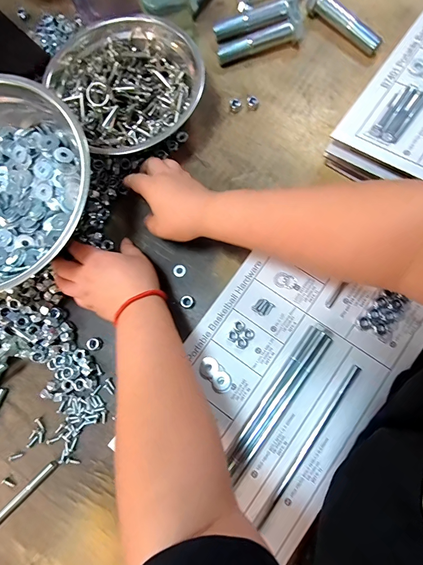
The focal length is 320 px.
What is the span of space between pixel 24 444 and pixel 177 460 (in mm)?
253

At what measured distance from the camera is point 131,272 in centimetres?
34.5

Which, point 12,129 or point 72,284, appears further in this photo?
point 12,129

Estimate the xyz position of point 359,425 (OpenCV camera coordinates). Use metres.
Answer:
(0.166, 0.160, 0.356)

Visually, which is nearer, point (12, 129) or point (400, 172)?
point (400, 172)

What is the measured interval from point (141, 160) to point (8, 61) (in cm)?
26.0

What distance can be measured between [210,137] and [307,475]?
448mm

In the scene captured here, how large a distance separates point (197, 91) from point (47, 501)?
21.31 inches

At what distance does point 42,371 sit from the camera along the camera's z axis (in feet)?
1.312

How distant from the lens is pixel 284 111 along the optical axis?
1.508ft

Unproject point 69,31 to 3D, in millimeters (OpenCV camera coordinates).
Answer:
(-231, -407, 515)

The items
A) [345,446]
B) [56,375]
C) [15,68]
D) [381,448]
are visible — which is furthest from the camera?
[15,68]

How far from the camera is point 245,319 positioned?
391mm

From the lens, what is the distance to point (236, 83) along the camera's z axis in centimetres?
47.3

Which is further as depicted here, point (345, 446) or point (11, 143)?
point (11, 143)

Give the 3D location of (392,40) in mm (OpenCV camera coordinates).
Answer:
(266, -355, 465)

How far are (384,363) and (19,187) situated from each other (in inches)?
19.48

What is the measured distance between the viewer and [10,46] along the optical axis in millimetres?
467

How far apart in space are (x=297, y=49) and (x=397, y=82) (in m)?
0.169

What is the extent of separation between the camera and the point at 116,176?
440 millimetres

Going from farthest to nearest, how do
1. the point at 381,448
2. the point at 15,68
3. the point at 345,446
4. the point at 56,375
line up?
the point at 15,68, the point at 56,375, the point at 345,446, the point at 381,448

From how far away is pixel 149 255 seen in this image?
1.391ft

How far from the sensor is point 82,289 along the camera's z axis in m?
0.371
